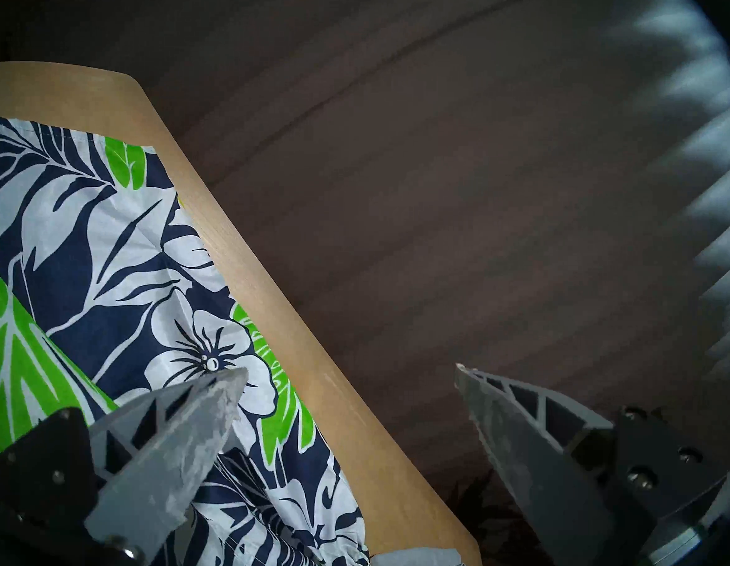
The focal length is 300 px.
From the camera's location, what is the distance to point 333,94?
771 mm

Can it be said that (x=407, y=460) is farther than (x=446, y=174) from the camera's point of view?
No

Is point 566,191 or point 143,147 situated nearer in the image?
point 143,147

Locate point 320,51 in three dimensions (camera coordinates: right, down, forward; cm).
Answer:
(-11.3, -60.2, 72.5)

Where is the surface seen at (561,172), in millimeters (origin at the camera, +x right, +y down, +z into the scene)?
(582, -328, 841)

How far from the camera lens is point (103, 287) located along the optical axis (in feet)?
0.601

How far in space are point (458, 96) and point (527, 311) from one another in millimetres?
699

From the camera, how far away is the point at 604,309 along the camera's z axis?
0.990 meters

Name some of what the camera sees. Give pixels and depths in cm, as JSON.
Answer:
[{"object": "floral shorts", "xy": [106, 261], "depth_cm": 19.2}]

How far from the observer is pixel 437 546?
1.553 feet

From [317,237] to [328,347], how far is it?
392 mm

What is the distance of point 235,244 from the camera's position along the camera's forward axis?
1.251 ft

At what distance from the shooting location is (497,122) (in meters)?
0.798

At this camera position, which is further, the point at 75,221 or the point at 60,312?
the point at 75,221

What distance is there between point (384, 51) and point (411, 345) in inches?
34.74

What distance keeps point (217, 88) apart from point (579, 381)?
1.596m

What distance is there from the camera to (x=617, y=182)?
843mm

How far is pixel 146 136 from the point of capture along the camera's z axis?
0.307m
